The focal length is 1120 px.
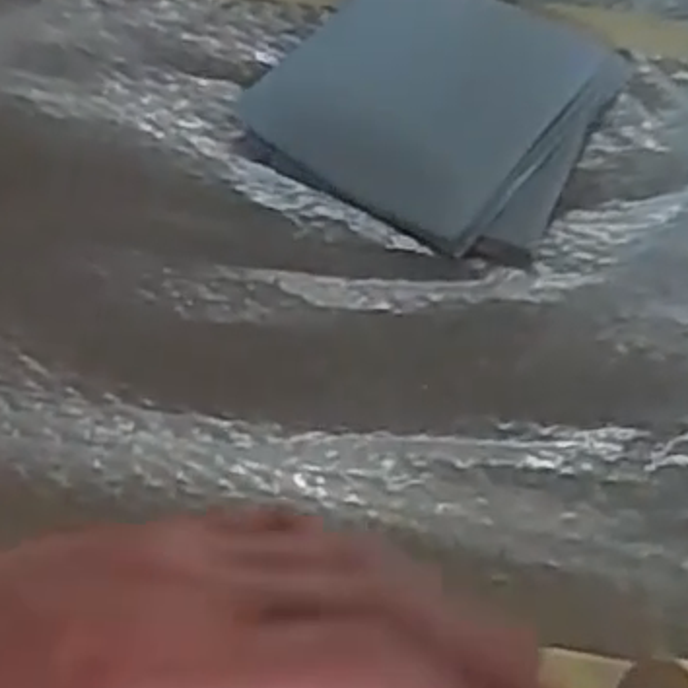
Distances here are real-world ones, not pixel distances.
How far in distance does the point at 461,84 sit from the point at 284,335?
150 mm

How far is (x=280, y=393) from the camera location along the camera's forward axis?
397mm

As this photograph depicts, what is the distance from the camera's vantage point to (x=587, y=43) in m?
0.51

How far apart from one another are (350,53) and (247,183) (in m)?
0.09

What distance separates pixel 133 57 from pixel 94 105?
37 mm

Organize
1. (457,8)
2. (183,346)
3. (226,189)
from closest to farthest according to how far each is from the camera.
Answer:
1. (183,346)
2. (226,189)
3. (457,8)

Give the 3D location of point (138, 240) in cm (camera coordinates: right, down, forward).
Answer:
(-8.0, -4.1, 43.2)

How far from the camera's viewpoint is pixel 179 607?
0.750ft

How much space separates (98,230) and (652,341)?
0.705 ft

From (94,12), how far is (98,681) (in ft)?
1.22

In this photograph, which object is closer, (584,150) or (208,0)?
(584,150)

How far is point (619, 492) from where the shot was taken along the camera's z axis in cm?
37.8

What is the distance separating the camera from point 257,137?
464 millimetres

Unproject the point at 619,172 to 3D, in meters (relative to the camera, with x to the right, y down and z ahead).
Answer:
(0.115, -0.073, 0.468)

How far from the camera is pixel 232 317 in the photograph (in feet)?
1.35

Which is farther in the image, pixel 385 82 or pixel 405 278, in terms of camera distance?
pixel 385 82

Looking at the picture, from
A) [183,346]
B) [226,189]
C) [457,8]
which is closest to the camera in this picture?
[183,346]

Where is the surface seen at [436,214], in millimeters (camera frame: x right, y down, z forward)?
(36, -51, 437)

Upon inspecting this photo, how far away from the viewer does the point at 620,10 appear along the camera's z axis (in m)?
0.54

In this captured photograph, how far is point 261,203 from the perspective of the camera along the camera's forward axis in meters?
0.45

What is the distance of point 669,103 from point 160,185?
0.23 metres

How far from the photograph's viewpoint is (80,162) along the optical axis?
1.484 ft

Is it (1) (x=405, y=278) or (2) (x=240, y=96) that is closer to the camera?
(1) (x=405, y=278)
